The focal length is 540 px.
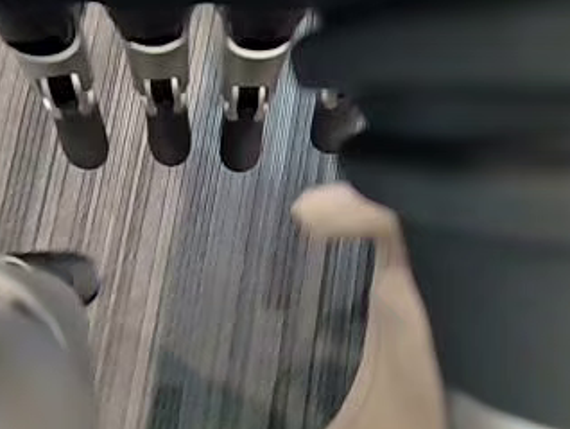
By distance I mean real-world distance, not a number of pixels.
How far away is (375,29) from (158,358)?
49.6 centimetres

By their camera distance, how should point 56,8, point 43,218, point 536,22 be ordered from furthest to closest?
point 43,218 → point 56,8 → point 536,22

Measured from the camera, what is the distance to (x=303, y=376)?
55.8 cm

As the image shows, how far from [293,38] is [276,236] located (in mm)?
438

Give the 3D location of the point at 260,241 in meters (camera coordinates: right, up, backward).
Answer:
(-0.026, -0.028, -0.564)

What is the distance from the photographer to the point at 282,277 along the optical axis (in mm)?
566

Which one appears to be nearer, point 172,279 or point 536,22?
point 536,22

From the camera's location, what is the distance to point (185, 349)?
0.522m

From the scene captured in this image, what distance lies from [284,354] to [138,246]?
181mm

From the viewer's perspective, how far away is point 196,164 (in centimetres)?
55.3

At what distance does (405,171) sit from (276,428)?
0.520 m

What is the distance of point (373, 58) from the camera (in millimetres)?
63

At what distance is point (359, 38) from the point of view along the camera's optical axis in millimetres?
63

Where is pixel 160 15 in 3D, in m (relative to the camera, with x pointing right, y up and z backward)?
(-0.031, 0.050, -0.131)

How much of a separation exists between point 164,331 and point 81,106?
0.401 meters

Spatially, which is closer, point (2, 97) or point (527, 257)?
point (527, 257)

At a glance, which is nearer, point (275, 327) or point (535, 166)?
point (535, 166)

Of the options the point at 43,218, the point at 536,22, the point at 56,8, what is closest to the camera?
the point at 536,22

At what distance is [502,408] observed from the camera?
0.246ft

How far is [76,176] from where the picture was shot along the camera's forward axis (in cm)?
50.8

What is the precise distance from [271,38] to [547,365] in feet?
0.313

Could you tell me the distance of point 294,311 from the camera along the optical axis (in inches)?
22.25

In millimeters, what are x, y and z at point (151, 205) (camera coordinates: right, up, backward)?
(-134, 9, -529)
